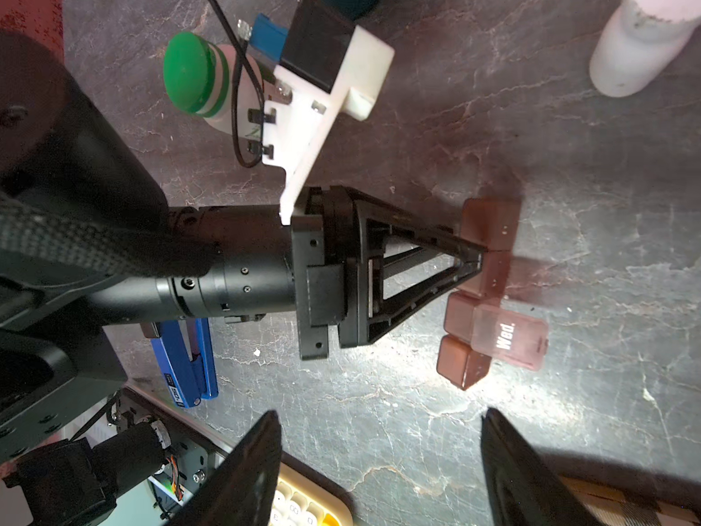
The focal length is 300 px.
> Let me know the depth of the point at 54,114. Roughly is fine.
Roughly 9 centimeters.
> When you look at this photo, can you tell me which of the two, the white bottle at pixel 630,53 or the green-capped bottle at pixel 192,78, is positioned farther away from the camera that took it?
It would be the green-capped bottle.
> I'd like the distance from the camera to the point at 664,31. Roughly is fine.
The depth is 11 centimeters.
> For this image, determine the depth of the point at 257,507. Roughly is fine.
Its depth is about 9 centimeters.
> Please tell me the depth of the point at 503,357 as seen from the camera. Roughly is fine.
It's about 17 centimeters away.
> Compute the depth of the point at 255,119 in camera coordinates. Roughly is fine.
It's about 15 centimeters away.
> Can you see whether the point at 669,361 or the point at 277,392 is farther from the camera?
It would be the point at 277,392.
